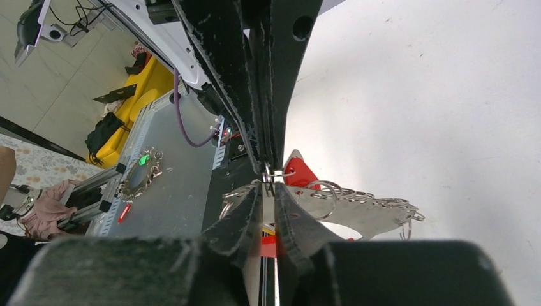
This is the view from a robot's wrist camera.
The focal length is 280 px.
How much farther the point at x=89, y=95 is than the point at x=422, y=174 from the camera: 2.32 metres.
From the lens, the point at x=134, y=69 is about 3.03 metres away.
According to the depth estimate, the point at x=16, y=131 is 2.10 metres from the camera.
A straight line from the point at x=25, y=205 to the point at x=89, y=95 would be 2.19 metres long.
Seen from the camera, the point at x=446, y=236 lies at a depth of 0.28 metres.
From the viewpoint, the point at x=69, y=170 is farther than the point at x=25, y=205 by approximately 1.44 metres.
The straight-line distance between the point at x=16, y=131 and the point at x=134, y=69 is 1.29 metres.
